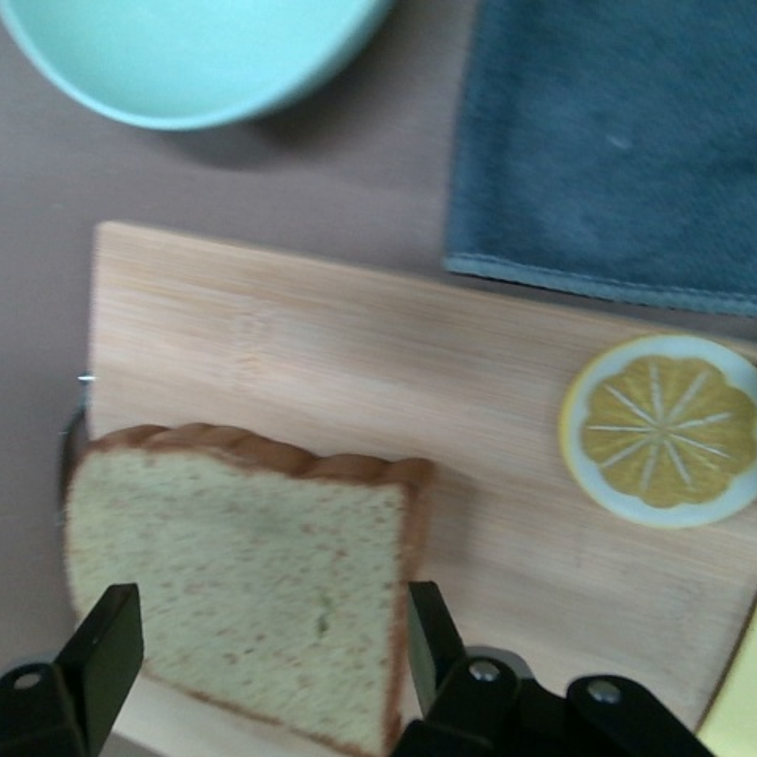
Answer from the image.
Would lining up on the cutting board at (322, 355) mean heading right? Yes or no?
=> yes
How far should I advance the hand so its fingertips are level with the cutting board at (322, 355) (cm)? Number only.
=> 5.7
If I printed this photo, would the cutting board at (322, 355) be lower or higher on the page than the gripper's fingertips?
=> higher
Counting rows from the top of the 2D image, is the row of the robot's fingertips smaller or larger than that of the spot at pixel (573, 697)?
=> smaller
